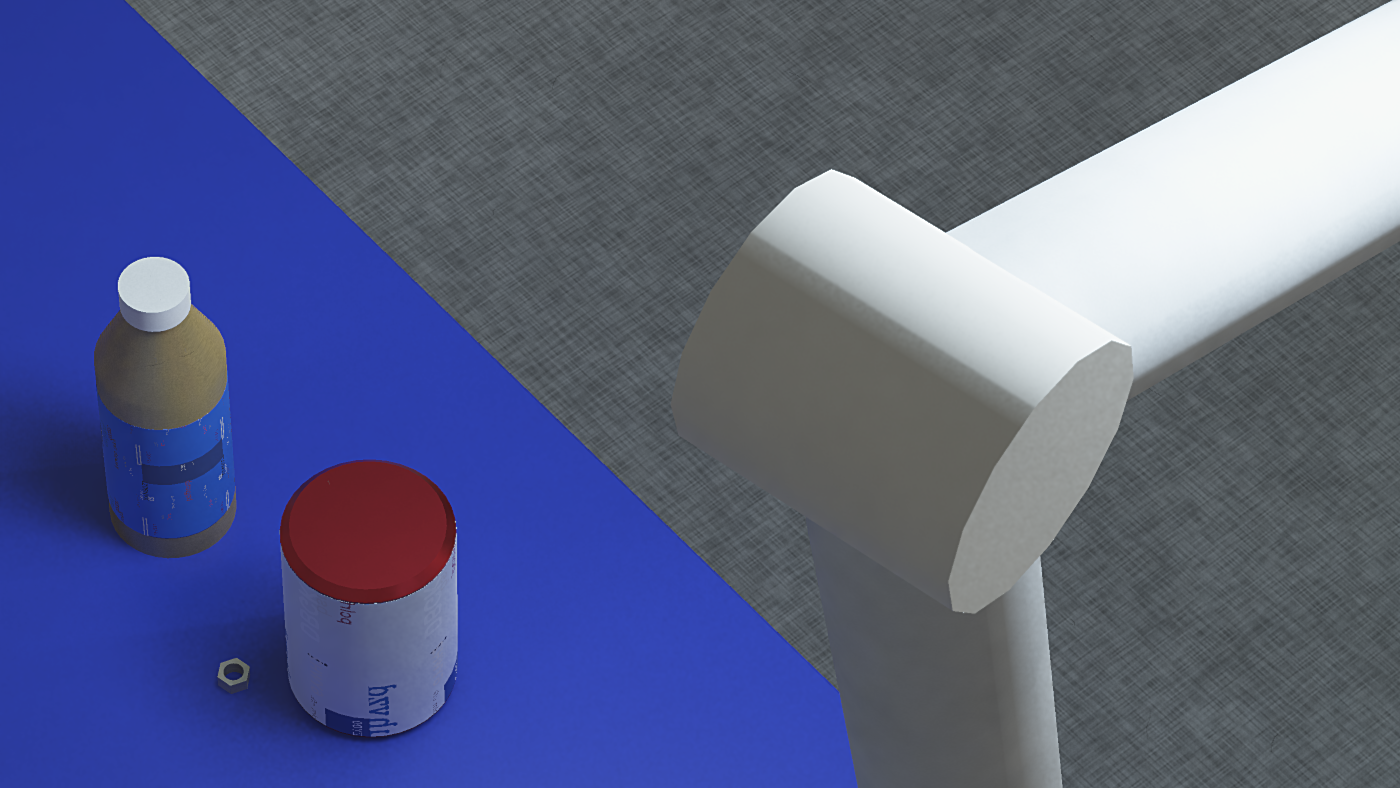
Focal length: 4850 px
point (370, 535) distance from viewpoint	2.03 metres
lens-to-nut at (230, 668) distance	2.11 metres
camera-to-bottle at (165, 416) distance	2.07 metres
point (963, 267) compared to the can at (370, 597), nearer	Point (963, 267)
